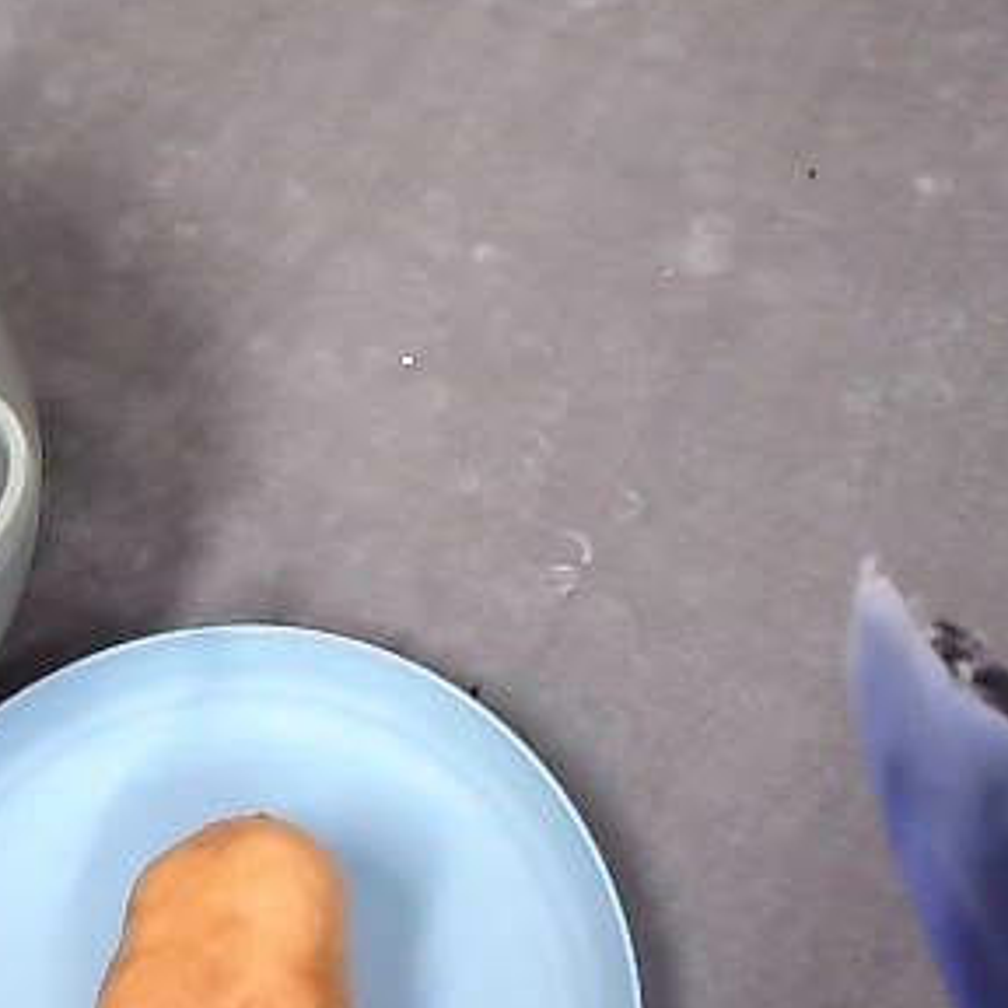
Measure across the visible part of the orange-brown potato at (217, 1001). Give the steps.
True size: about 5.5 cm
Edges: (99, 1001), (348, 1001)
Apparent size = 348 - 99 = 249 px
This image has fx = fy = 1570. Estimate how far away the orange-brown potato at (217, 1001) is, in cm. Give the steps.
Depth = focal length * true size / apparent size = 1570 * 5.5 / 249 = 34.7 cm
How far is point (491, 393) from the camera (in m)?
0.51
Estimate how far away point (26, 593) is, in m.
0.47
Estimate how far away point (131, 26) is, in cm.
63.2
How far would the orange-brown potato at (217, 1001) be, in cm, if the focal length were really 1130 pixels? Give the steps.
Depth = focal length * true size / apparent size = 1130 * 5.5 / 249 = 25.0 cm
